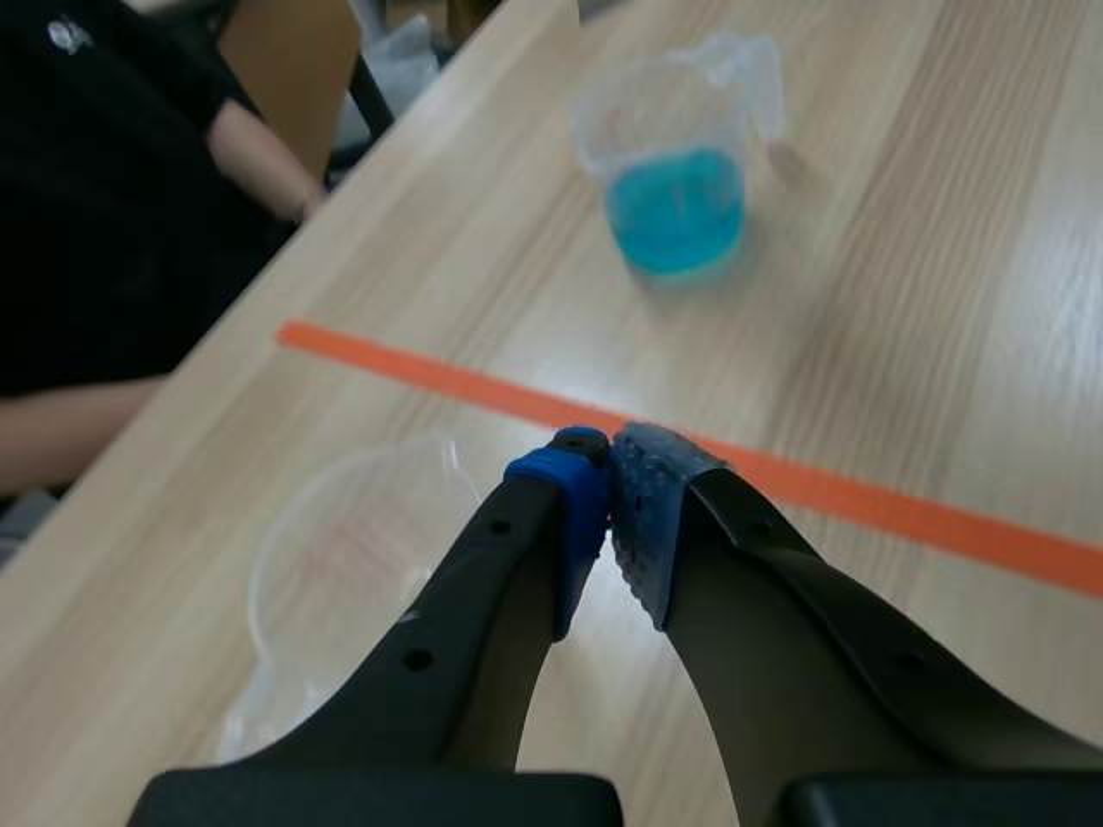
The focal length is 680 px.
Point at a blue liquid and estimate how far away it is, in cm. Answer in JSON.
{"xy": [676, 207], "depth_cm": 35.2}
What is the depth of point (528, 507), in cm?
9.8
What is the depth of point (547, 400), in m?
0.366
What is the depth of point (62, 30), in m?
0.581
